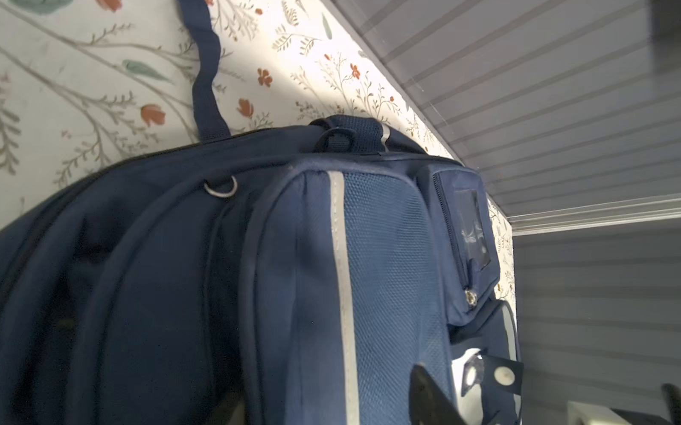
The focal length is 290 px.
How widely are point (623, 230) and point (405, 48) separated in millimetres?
629

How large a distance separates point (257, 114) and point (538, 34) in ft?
1.245

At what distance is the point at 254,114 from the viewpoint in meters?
0.254

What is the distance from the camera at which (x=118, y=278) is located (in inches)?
4.15

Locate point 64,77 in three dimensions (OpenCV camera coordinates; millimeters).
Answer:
(-163, -74, 165)

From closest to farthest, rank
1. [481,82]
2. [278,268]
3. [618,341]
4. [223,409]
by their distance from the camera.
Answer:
[223,409], [278,268], [481,82], [618,341]

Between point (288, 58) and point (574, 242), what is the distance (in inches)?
30.28

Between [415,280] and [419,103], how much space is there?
16.51 inches

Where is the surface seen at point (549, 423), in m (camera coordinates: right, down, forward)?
(0.442, 0.420, 0.612)

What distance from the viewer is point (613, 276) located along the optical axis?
2.075 ft

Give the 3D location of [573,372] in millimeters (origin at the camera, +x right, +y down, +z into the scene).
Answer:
(494, 318, 617)

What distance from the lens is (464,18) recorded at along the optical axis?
38.5 centimetres

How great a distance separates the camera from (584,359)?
61.2 cm

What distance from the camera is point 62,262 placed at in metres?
0.117

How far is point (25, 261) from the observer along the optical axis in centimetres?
11.1

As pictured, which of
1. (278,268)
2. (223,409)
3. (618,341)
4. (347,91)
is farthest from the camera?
(618,341)

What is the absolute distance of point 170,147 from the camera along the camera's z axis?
20.0 cm

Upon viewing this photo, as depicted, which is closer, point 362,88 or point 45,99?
point 45,99

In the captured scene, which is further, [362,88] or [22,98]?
[362,88]

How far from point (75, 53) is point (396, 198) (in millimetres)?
210

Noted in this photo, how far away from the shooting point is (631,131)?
48.6cm

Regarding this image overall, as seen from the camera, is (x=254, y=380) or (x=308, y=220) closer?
(x=254, y=380)

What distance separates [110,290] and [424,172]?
20.7 centimetres
